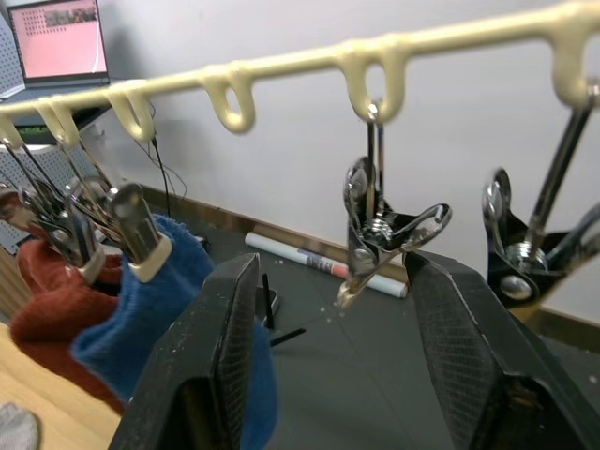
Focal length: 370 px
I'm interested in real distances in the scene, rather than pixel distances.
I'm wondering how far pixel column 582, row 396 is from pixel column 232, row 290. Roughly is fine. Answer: That's roughly 6 cm.
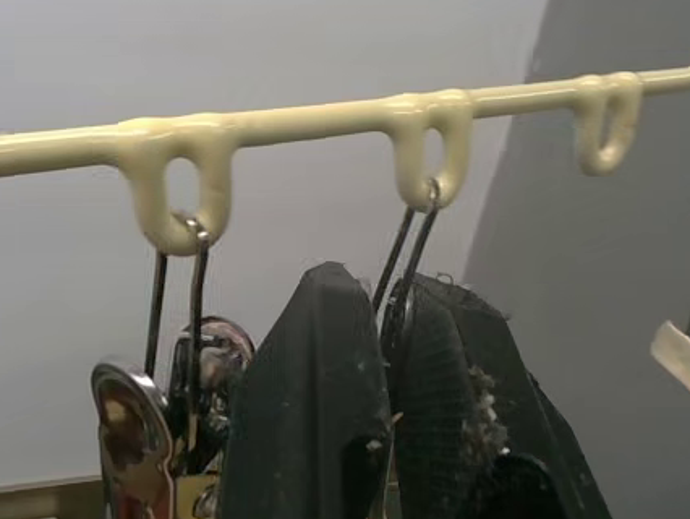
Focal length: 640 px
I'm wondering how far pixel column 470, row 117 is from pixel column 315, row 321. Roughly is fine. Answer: That's roughly 5 cm.
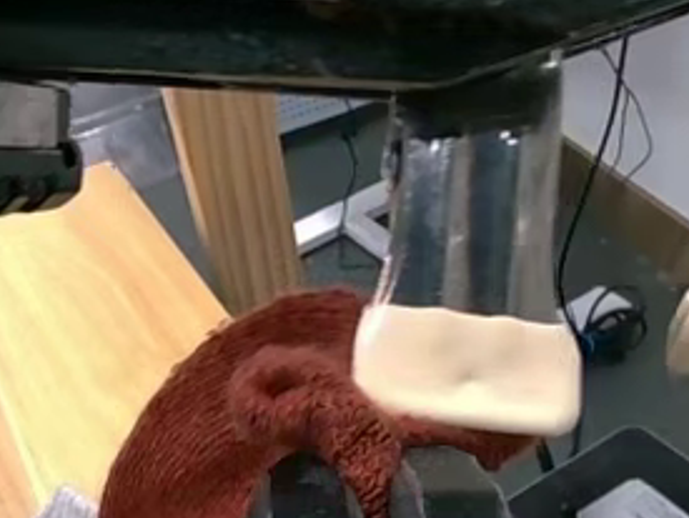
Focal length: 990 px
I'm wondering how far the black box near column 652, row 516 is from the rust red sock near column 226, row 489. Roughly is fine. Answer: That's roughly 102 cm.
